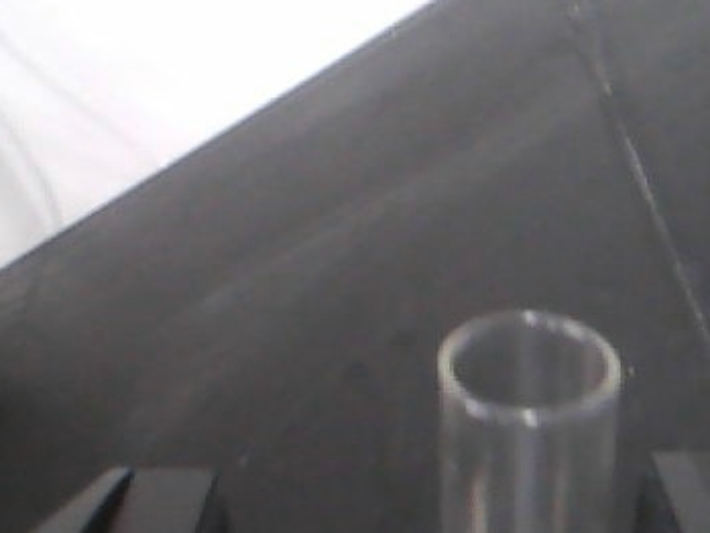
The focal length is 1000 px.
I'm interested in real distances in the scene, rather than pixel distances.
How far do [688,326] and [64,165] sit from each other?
0.466 meters

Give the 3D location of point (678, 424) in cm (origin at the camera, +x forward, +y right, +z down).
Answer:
(28.7, 9.4, 4.6)

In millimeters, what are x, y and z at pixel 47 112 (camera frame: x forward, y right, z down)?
(642, -190, -95)

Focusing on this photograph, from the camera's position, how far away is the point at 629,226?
360 millimetres

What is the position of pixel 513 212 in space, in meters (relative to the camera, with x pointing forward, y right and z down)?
(0.413, 0.066, -0.022)

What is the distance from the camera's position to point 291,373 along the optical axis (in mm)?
433

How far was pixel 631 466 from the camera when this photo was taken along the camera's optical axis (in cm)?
28.6

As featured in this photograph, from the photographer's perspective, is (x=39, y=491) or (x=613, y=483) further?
(x=39, y=491)

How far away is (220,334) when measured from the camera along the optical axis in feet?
1.628

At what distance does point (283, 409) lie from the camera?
416 millimetres

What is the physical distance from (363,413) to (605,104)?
170 millimetres

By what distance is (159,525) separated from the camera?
0.101m

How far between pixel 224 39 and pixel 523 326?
1.337 feet

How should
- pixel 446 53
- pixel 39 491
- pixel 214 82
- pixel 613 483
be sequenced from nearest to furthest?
pixel 613 483 → pixel 39 491 → pixel 446 53 → pixel 214 82

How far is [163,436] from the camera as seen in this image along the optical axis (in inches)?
18.20

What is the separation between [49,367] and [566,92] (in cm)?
33.5

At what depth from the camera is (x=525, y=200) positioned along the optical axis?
41.5 centimetres

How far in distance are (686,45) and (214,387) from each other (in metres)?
0.257

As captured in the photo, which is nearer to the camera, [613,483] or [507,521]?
[507,521]

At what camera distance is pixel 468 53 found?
54.2cm

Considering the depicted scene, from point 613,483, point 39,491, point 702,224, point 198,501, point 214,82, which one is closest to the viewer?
point 198,501

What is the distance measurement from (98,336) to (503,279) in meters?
0.283

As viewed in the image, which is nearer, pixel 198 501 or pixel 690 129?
pixel 198 501
